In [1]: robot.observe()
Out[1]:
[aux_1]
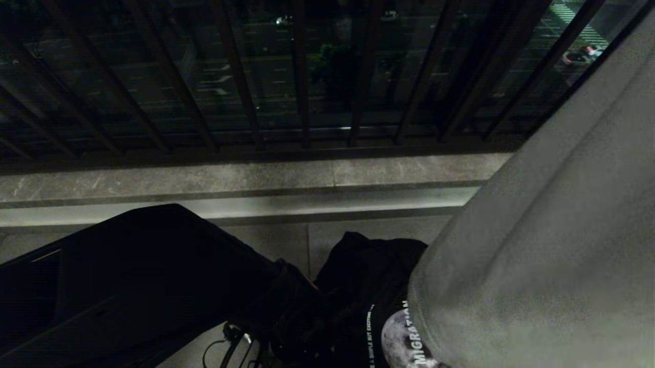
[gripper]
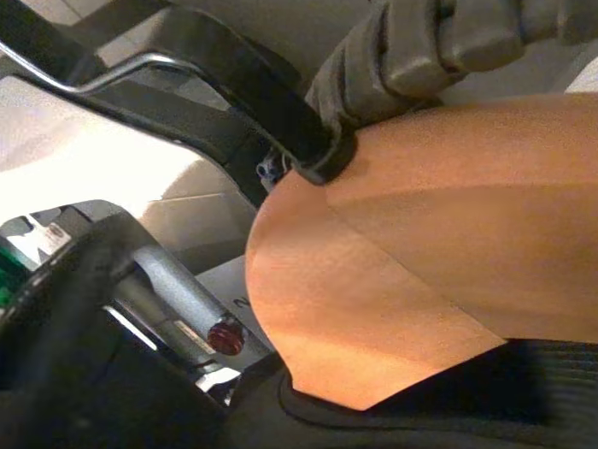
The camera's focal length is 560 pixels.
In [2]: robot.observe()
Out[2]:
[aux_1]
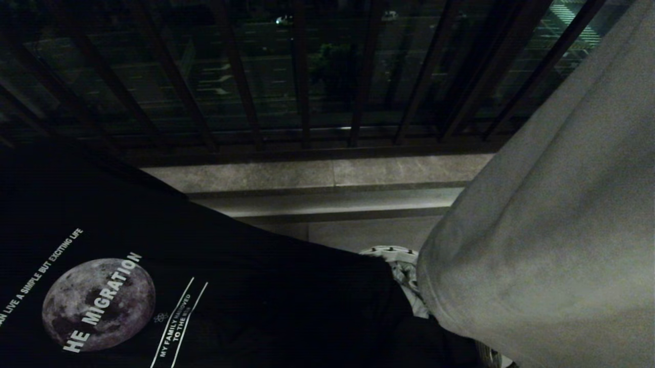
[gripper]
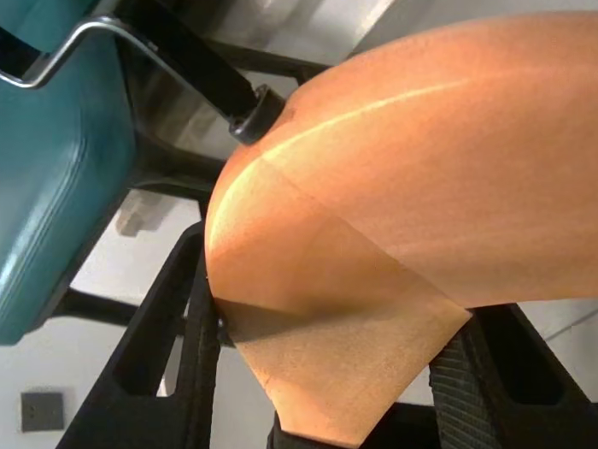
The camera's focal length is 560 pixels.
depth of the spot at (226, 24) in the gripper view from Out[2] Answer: 113 centimetres
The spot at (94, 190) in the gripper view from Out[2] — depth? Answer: 58 centimetres
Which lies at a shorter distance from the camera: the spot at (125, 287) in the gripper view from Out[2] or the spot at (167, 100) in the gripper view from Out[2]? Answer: the spot at (167, 100) in the gripper view from Out[2]
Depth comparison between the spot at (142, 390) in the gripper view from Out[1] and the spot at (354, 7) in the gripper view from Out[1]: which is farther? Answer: the spot at (354, 7) in the gripper view from Out[1]
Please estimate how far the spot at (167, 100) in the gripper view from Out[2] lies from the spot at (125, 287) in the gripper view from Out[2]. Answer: 58 centimetres
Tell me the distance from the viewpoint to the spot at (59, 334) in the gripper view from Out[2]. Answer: 131 centimetres
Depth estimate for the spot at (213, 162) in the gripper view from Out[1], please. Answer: 30 centimetres
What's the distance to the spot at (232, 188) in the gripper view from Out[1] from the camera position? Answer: 31 centimetres
